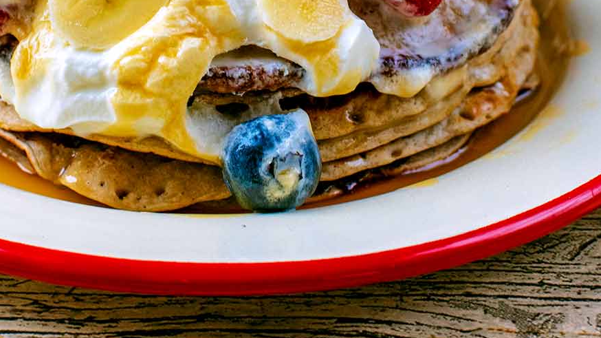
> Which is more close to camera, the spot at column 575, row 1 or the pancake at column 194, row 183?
pancake at column 194, row 183
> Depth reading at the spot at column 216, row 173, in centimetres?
36.1
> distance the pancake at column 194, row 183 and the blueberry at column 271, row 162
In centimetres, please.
1.8
